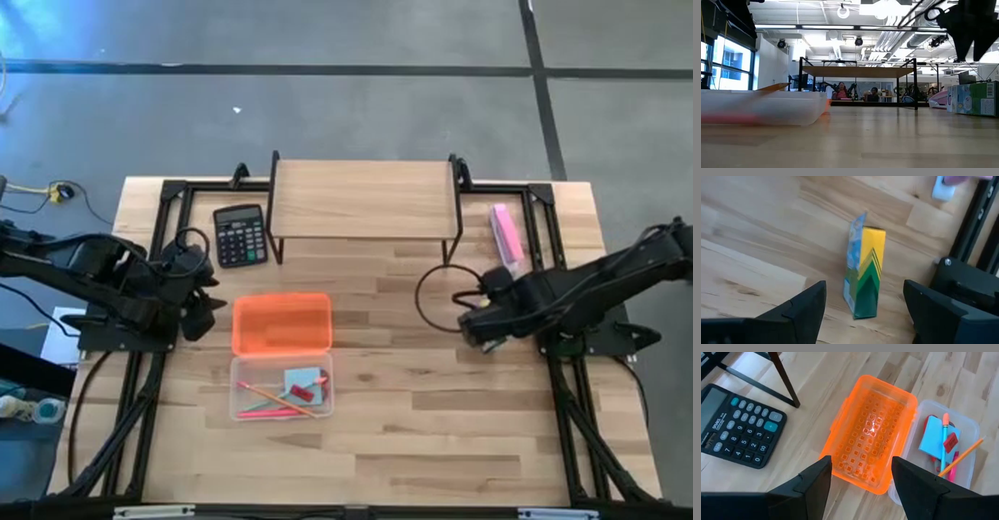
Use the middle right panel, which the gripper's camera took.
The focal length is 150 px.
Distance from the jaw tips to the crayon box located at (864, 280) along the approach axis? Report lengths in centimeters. 4.6 cm
